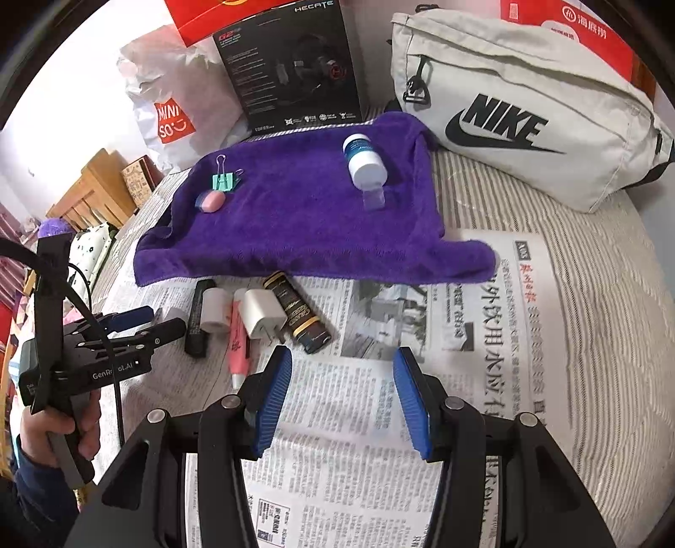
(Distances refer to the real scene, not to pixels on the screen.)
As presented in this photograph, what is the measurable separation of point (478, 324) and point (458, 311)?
0.061 feet

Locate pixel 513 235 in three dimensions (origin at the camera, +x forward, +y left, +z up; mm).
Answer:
(198, -156, 47)

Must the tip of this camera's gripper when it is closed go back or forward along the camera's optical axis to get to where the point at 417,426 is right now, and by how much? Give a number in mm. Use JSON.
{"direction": "back", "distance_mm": 54}

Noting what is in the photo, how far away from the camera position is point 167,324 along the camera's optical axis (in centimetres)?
18.9

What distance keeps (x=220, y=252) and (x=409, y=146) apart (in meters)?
0.235

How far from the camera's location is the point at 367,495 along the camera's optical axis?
0.408 feet

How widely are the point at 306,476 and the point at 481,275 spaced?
0.193 meters

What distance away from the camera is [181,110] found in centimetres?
28.3

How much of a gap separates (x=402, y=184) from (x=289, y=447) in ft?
0.870

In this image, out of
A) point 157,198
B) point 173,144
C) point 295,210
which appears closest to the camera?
point 295,210

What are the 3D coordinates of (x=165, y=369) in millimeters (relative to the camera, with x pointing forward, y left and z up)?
(199, 171, -80)

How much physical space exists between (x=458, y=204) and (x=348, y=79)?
0.861 feet

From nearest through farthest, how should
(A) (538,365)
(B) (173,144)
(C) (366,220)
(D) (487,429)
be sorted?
(D) (487,429) → (A) (538,365) → (C) (366,220) → (B) (173,144)

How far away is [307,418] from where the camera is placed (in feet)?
0.522

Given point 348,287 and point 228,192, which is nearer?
point 348,287

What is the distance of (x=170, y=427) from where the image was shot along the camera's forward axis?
0.202 feet

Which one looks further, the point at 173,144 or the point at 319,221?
the point at 173,144

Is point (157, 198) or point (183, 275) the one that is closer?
point (183, 275)

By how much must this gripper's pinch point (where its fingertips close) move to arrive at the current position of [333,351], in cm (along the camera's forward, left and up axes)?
(5.8, 0.8, -1.1)

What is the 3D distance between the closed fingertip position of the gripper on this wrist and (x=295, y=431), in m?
0.074

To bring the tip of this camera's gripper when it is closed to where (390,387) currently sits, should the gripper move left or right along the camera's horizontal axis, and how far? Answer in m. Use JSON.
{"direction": "right", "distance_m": 0.031}

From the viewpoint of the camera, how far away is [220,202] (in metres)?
0.301

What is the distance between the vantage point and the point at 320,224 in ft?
0.816

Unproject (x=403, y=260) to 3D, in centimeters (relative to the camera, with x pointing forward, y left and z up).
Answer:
(17.9, -4.3, 1.8)

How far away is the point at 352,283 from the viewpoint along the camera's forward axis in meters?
0.214

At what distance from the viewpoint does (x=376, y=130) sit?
0.932ft

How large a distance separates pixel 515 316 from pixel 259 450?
190 millimetres
